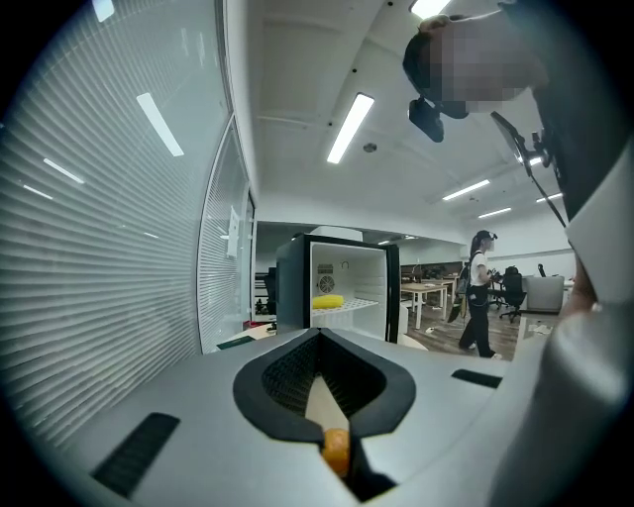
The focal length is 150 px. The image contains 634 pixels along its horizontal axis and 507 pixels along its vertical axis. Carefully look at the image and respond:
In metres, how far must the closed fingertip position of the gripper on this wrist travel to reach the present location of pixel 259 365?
0.063

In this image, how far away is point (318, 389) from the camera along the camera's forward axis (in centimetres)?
37.9

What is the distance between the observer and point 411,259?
13.932ft

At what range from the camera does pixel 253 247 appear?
2.683m

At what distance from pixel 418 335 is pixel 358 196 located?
3.167 metres

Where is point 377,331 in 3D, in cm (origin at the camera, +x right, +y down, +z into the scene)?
(28.0, 35.8, 63.7)

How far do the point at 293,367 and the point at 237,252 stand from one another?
68.88 inches

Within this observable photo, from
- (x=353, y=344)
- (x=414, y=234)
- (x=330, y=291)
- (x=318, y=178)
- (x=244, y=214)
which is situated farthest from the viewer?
(x=414, y=234)

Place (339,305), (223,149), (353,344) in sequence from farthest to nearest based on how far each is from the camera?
1. (223,149)
2. (339,305)
3. (353,344)

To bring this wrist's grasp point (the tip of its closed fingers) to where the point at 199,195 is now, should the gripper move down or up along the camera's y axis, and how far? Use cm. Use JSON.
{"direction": "up", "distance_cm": 40.5}

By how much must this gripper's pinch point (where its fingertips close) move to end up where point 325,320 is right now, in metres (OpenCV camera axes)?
(0.025, 0.263, 0.586)

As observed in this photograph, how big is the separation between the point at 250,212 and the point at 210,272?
75.85 inches

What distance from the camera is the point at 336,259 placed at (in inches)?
29.64

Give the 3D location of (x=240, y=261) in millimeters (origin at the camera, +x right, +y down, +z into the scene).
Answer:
(-965, 76, 1719)

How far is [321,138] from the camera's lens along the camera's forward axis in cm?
229.2

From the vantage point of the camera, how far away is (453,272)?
432.3 centimetres

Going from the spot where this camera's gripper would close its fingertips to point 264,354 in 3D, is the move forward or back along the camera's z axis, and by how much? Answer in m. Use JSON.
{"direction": "back", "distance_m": 0.040}

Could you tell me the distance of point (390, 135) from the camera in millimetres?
2114

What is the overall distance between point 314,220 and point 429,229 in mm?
3597

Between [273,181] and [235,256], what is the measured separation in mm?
2109

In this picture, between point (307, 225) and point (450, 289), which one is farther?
point (450, 289)

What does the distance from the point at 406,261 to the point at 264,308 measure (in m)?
4.155

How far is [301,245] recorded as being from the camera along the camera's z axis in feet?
1.487

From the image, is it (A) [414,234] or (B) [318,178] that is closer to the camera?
(B) [318,178]

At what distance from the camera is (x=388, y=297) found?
619 mm

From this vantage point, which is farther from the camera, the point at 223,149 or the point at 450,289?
the point at 450,289

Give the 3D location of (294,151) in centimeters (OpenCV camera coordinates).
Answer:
(-46.8, -205.6, 256.3)
